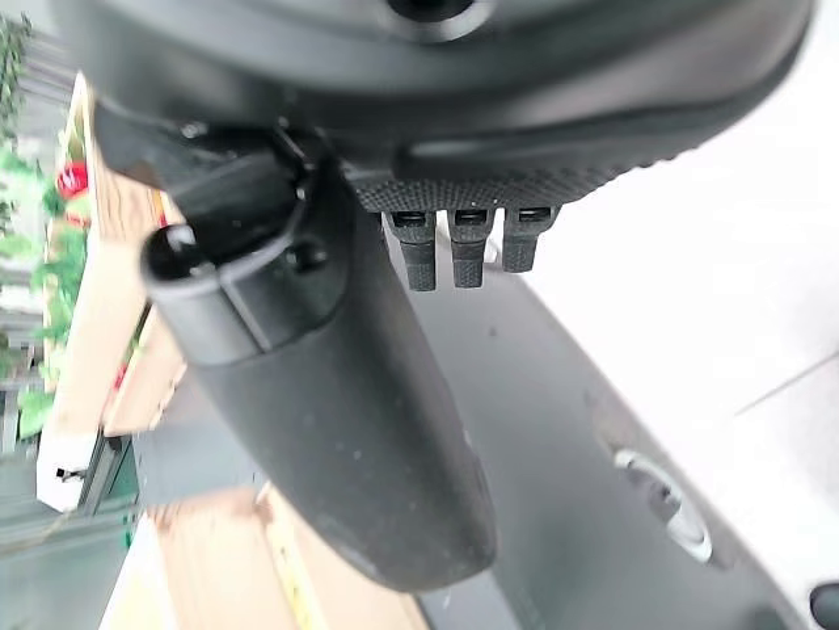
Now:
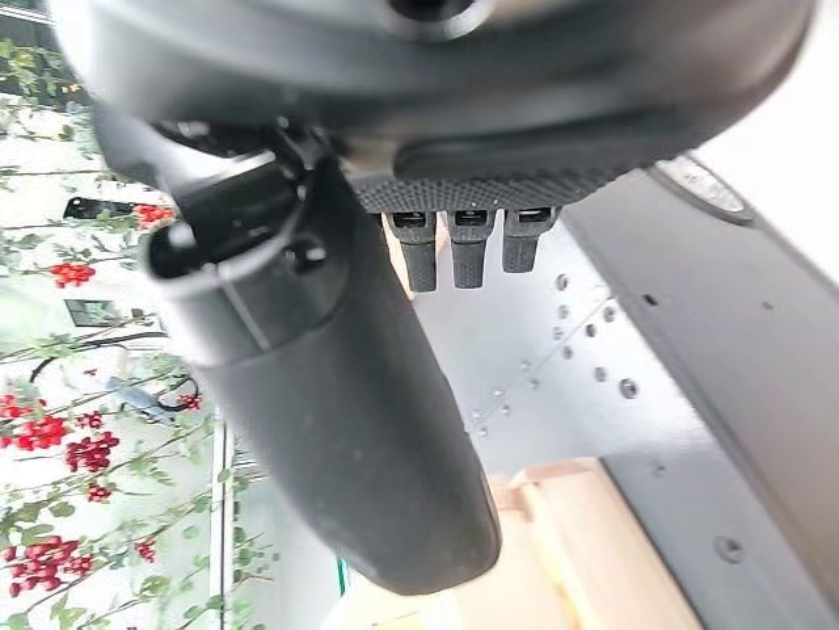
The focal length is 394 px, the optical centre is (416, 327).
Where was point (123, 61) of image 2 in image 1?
on the gripper
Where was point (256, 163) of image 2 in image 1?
moved
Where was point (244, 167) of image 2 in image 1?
moved
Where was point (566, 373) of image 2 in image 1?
hidden
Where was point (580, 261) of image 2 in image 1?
hidden
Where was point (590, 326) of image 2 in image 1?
hidden
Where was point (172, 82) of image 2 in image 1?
on the gripper
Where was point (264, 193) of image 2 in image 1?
on the gripper
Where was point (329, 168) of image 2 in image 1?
on the gripper
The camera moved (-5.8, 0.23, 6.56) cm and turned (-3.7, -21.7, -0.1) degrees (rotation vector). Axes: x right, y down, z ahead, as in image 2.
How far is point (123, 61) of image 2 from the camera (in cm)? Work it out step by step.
In image 1: it moves with the camera, so can't triangulate
Depth: about 4.0 cm
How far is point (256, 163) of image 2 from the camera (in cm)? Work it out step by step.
In image 1: it moved, so can't triangulate
Depth: about 5.2 cm
